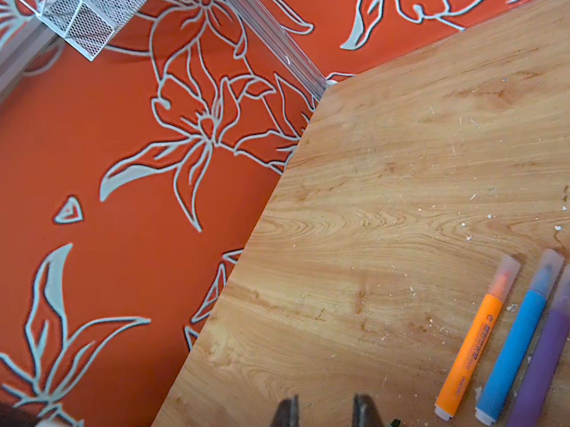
Operator: Is the straight-line distance from the robot's fingertips to the orange pen @ (x=451, y=395) more than 0.4 metres?
Robot: nope
Operator: is the blue pen @ (x=493, y=398) close enough for the fingertips if they can only reach 0.17 metres?
Robot: nope
